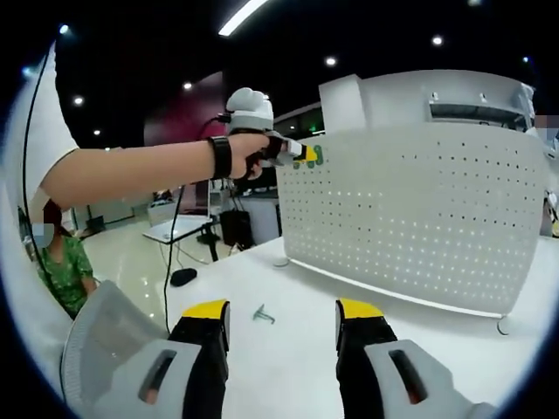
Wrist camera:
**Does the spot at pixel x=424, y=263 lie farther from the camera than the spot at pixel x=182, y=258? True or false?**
False.

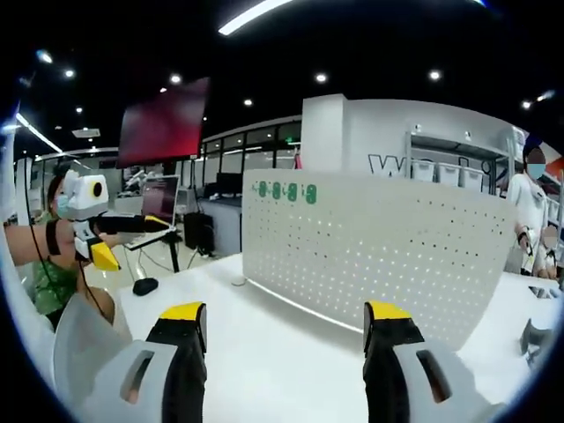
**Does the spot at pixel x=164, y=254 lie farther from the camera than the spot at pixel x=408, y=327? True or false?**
True.

